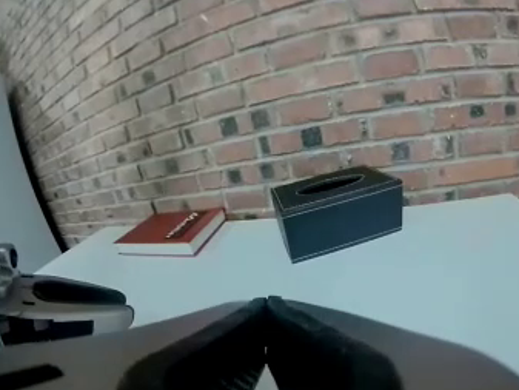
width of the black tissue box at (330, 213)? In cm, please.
12.6
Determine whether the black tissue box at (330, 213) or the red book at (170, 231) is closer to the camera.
black tissue box
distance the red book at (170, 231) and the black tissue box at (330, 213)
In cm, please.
35.5
